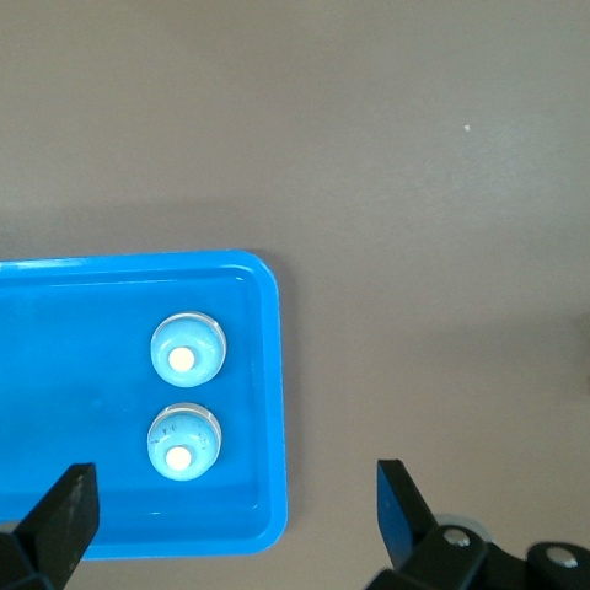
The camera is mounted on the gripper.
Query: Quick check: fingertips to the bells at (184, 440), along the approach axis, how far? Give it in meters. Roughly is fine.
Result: 0.22
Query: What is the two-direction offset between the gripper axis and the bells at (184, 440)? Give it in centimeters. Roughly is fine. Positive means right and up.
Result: (-6, -8)
